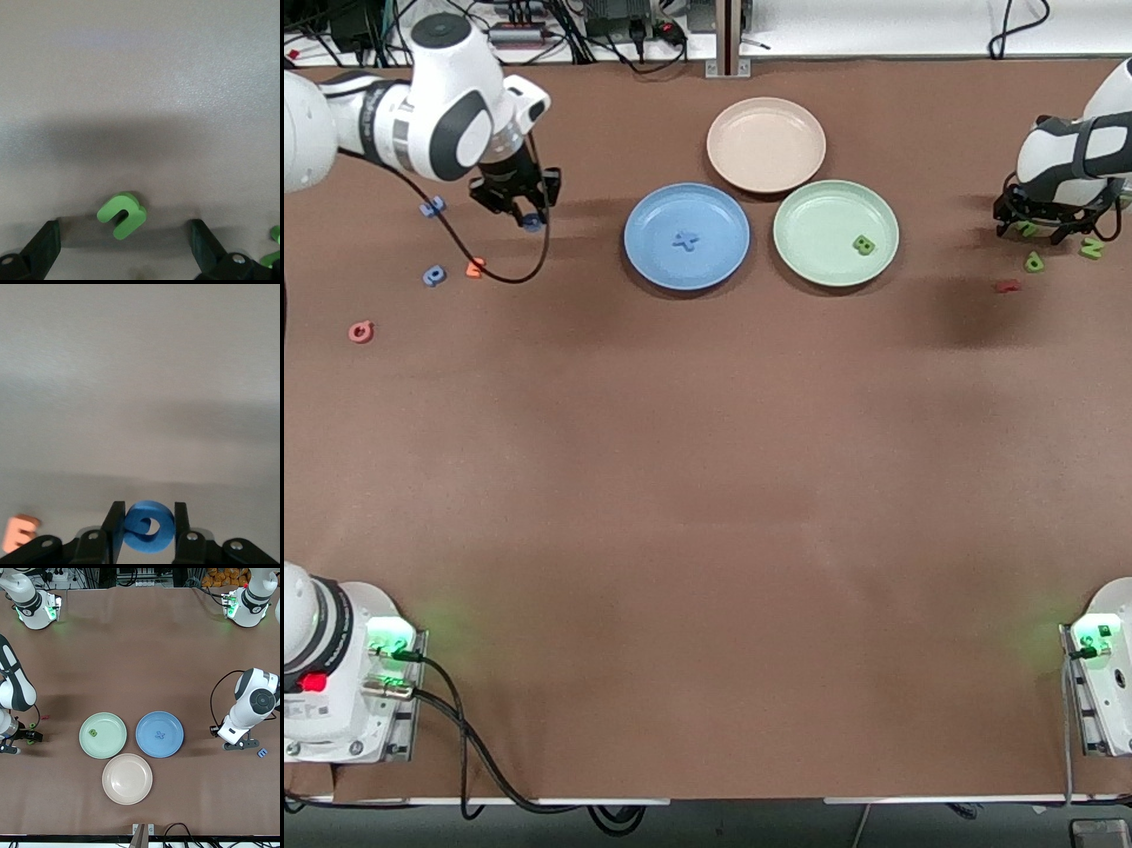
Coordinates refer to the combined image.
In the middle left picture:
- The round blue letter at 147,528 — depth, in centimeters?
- 14.9 centimeters
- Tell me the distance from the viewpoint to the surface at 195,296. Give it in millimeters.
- 191 millimeters
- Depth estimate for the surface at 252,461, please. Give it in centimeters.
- 20.2 centimeters
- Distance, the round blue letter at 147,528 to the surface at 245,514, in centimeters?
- 10.5 centimeters
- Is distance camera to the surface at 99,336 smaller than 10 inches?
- yes
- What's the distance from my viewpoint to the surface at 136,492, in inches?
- 8.3 inches
